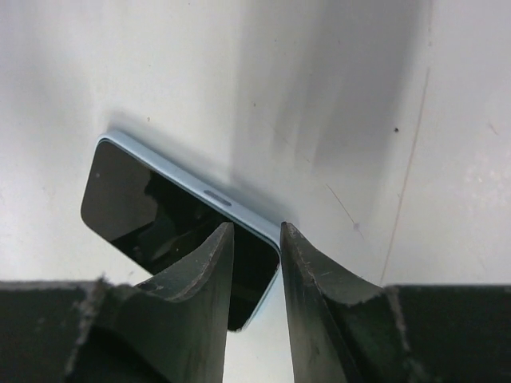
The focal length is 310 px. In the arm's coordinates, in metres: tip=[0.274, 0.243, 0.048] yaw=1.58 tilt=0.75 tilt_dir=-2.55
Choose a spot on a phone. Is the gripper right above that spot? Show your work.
Phone: pixel (148, 207)
Spot straight below the gripper: (281, 203)
Offset right in the image ≈ -0.089 m
Offset up in the image ≈ -0.012 m
Image right, in the arm's axes = (cos(yaw), sin(yaw)) = (cos(1.58), sin(1.58)) = (-0.009, 1.000)
Image up, in the arm's axes = (-sin(yaw), cos(yaw)) = (-1.000, -0.009)
Move = offset right × image right + offset up × image up = -0.089 × (-0.009, 1.000) + (-0.012) × (-1.000, -0.009) = (0.013, -0.089) m
New position = tip + move = (0.274, 0.243) + (0.013, -0.089) = (0.287, 0.154) m
Length of the move = √(0.013² + (-0.089)²) = 0.090 m
Lined up (within 0.02 m)? 0.090 ≥ 0.02, so no
